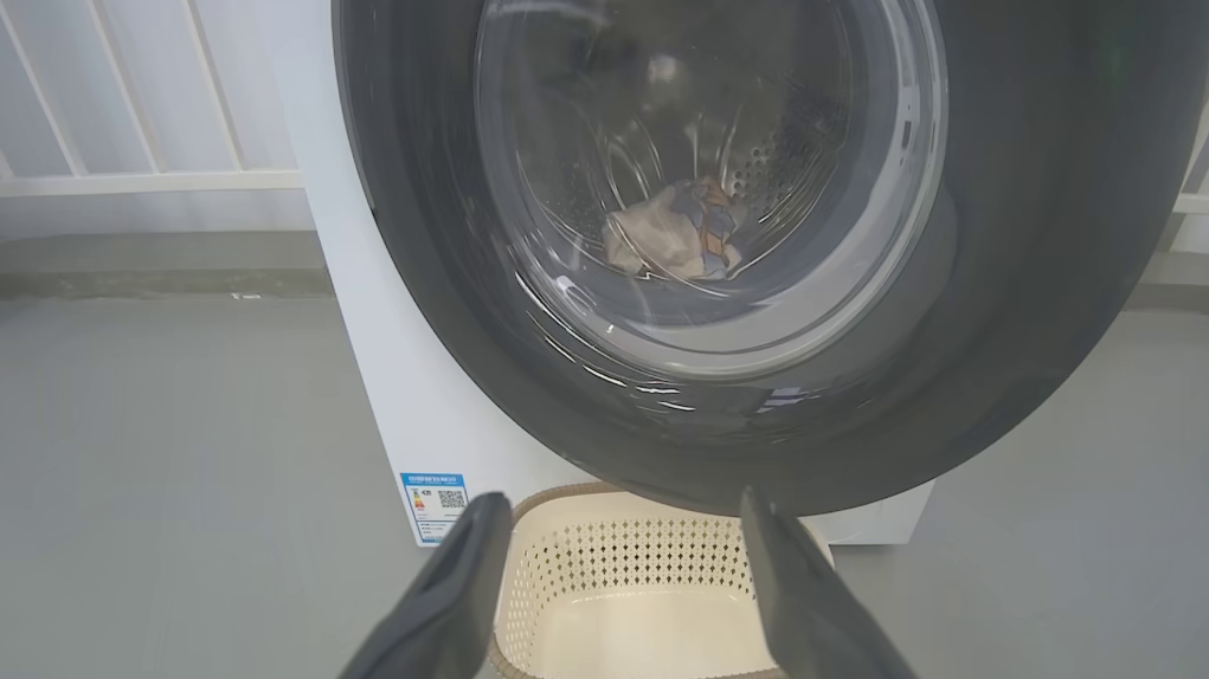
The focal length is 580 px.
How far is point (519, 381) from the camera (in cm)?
45.2
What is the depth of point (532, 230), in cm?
45.0
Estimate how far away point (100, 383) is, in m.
0.91
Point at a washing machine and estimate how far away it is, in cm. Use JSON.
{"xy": [609, 271], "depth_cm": 50.8}
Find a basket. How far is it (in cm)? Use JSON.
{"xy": [629, 653], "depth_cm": 55.8}
